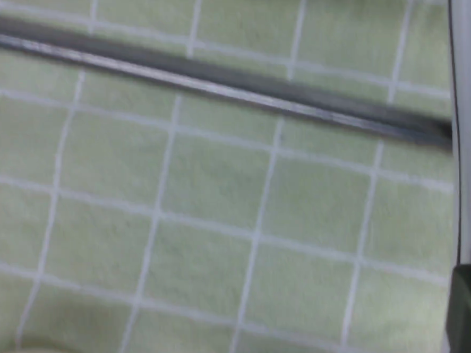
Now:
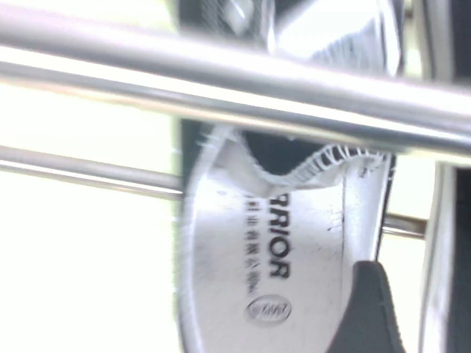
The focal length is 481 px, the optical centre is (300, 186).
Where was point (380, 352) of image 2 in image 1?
on the gripper
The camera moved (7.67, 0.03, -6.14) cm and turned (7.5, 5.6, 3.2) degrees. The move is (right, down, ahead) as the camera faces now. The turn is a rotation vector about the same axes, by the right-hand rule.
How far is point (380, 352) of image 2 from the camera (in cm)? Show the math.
Match in image 1: it moves with the camera, so can't triangulate
Depth by eye: about 8.6 cm
